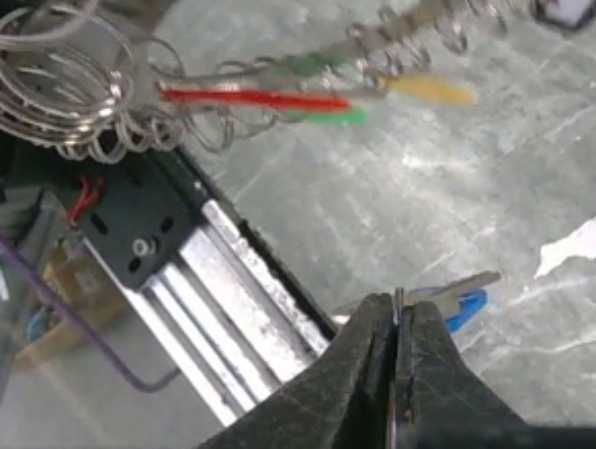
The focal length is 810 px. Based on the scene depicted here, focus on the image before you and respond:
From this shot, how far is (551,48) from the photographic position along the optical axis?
35.6 cm

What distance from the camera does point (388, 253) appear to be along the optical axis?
0.412m

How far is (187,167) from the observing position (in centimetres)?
47.6

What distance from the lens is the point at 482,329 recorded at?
388mm

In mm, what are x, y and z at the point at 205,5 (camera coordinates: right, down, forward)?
(-50, -121, 458)

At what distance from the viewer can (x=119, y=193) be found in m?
0.490

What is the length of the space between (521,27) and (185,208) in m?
0.212

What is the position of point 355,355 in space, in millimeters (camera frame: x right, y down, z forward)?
(8, 18, 113)

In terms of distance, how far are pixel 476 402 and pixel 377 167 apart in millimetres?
323

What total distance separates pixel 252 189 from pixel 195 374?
116mm

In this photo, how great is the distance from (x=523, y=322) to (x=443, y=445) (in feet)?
1.164

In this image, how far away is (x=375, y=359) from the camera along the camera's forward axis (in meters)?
0.118

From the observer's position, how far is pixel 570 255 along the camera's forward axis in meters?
0.361

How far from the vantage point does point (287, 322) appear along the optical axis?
449 millimetres

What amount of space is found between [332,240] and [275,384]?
91 millimetres

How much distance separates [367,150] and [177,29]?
0.137 meters

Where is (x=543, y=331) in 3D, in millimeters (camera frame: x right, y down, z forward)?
(117, 51, 372)

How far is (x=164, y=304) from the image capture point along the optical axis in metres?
0.493
